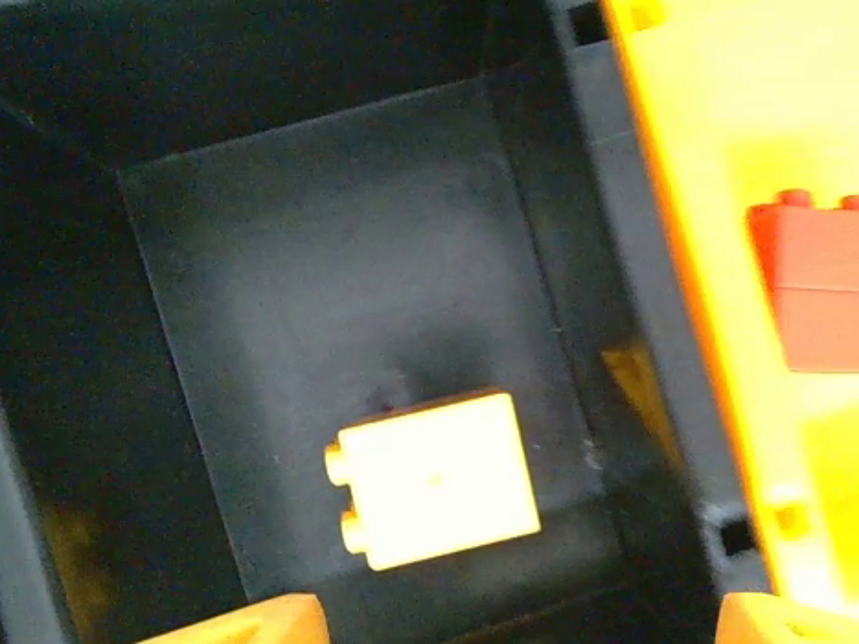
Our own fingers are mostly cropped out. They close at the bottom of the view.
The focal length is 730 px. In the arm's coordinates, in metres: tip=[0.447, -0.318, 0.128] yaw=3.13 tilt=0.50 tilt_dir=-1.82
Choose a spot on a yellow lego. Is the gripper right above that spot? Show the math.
Yellow lego: pixel (431, 479)
Where the gripper would land: (484, 534)
Error right in the image ≈ -0.012 m
Error up in the image ≈ 0.012 m
Image right, in the arm's axes = (cos(yaw), sin(yaw)) = (cos(3.13), sin(3.13)) = (-1.000, 0.012)
Image up, in the arm's axes = (-sin(yaw), cos(yaw)) = (-0.012, -1.000)
Move = error right × image right + error up × image up = -0.012 × (-1.000, 0.012) + 0.012 × (-0.012, -1.000) = (0.012, -0.012) m
Goal = tip + move = (0.447, -0.318) + (0.012, -0.012) = (0.459, -0.330) m
Length of the move = √(0.012² + (-0.012)²) = 0.017 m
Lined up (within 0.02 m)? 0.017 < 0.02, so yes
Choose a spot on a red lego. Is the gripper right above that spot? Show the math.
Red lego: pixel (824, 286)
Where the gripper would land: (484, 534)
Error right in the image ≈ 0.080 m
Error up in the image ≈ 0.055 m
Image right, in the arm's axes = (cos(yaw), sin(yaw)) = (cos(3.13), sin(3.13)) = (-1.000, 0.012)
Image up, in the arm's axes = (-sin(yaw), cos(yaw)) = (-0.012, -1.000)
Move = error right × image right + error up × image up = 0.080 × (-1.000, 0.012) + 0.055 × (-0.012, -1.000) = (-0.081, -0.054) m
Goal = tip + move = (0.447, -0.318) + (-0.081, -0.054) = (0.366, -0.372) m
Length of the move = √((-0.081)² + (-0.054)²) = 0.097 m
Lined up (within 0.02 m)? 0.097 ≥ 0.02, so no
